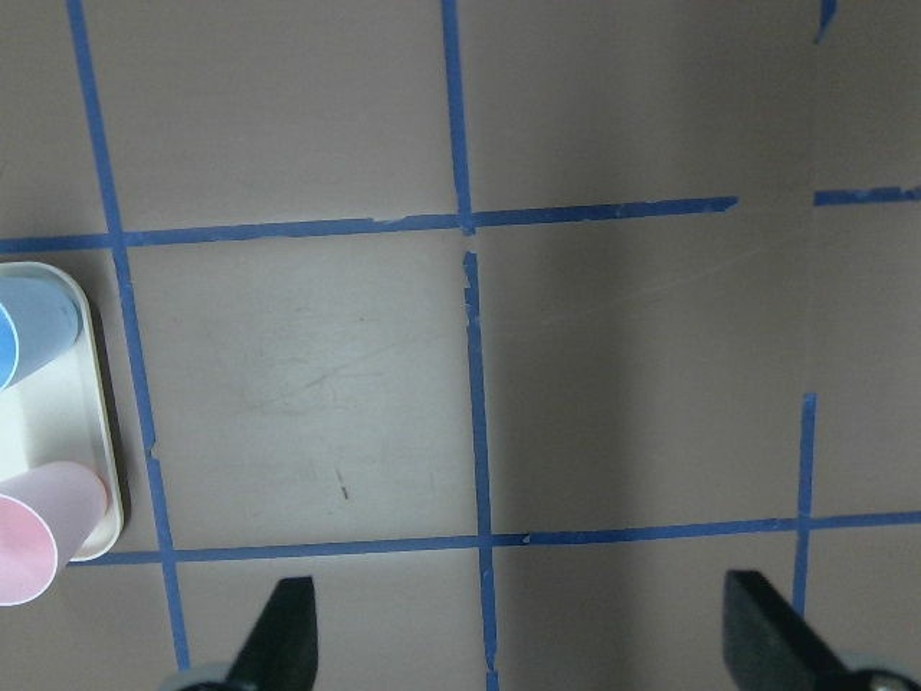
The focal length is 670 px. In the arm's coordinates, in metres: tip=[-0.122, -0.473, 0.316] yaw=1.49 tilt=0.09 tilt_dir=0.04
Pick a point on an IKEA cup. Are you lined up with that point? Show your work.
IKEA cup: pixel (52, 504)
Going straight down, the gripper lands at: (477, 341)
Gap right in the picture ≈ -0.274 m
Gap up in the picture ≈ -0.091 m
Picture right, in the arm's axes = (cos(yaw), sin(yaw)) = (cos(1.49), sin(1.49)) = (0.081, 0.997)
Picture up, in the arm's axes = (-sin(yaw), cos(yaw)) = (-0.997, 0.081)
Move = gap right · picture right + gap up · picture up = -0.274 · (0.081, 0.997) + (-0.091) · (-0.997, 0.081) = (0.069, -0.281) m
New position = tip + move = (-0.122, -0.473) + (0.069, -0.281) = (-0.053, -0.754) m
Length of the move = √(0.069² + (-0.281)²) = 0.289 m
Lined up (within 0.02 m)? 0.289 ≥ 0.02, so no
